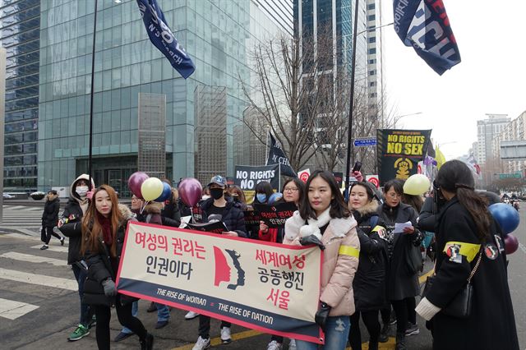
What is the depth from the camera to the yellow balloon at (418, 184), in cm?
497.3
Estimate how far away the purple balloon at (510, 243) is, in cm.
328.5
